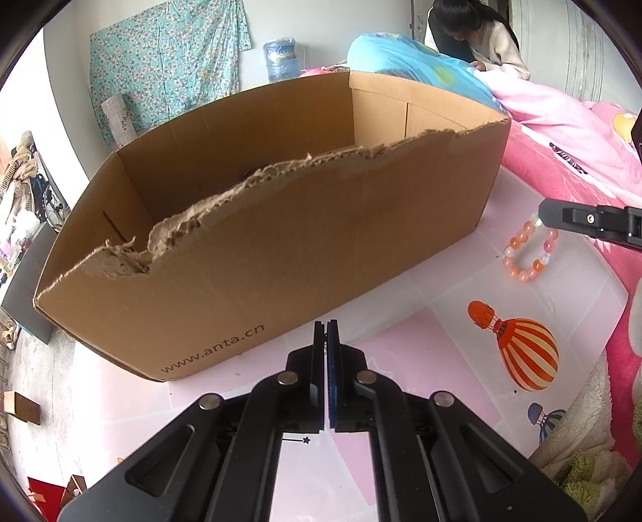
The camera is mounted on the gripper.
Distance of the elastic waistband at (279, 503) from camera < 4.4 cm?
I don't see any elastic waistband in this image.
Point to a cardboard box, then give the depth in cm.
(281, 249), 10 cm
